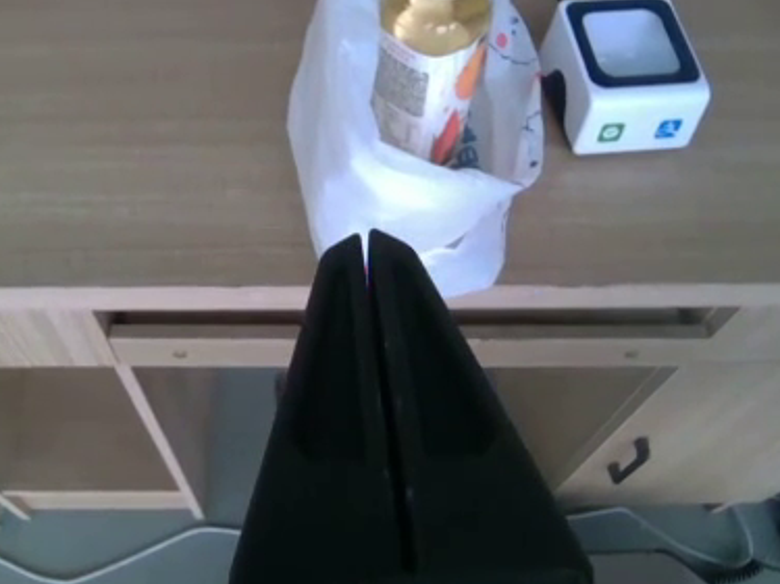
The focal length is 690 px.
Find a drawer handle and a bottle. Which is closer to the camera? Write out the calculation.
Drawer handle: at (618, 472), depth ≈ 83.9 cm
Bottle: at (437, 5), depth ≈ 42.0 cm
Comparison: 42.0 < 83.9
Closer to the camera: bottle
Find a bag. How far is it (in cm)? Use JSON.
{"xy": [437, 204], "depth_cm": 38.9}
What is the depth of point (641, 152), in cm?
56.1
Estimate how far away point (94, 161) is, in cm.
55.7
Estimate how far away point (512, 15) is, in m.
0.581
